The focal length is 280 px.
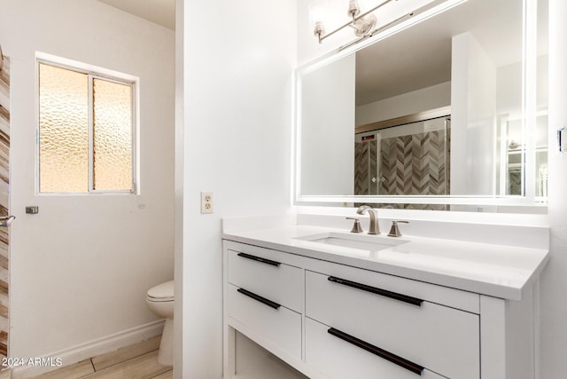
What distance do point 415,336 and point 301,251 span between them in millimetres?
465

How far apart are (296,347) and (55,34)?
246cm

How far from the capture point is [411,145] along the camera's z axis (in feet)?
4.69

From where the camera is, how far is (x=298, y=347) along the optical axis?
111 centimetres

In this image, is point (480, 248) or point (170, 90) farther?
point (170, 90)

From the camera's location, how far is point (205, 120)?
1.47m

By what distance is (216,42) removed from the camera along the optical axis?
1515 millimetres

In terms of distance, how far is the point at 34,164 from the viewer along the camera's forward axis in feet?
6.06

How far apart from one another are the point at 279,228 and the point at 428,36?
126cm

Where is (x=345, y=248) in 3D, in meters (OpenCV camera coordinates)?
(0.24, 0.23, 1.09)

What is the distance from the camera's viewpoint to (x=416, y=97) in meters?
1.41

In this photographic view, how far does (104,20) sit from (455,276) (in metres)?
2.73

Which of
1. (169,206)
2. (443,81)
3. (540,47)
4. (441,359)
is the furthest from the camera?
(169,206)

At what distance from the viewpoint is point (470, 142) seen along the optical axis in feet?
4.01

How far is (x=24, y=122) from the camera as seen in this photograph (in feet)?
5.97

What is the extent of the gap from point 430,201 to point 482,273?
679mm

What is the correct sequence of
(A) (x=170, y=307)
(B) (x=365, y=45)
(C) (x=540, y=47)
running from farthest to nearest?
(A) (x=170, y=307), (B) (x=365, y=45), (C) (x=540, y=47)

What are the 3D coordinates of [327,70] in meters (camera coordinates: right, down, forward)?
(0.28, -0.75, 1.80)

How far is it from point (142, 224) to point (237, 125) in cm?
131

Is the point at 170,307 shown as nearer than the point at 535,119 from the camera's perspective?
No

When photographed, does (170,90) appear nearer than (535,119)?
No

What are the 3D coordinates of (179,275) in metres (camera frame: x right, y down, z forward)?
(-0.52, 0.43, 1.41)

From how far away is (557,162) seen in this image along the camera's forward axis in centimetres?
96
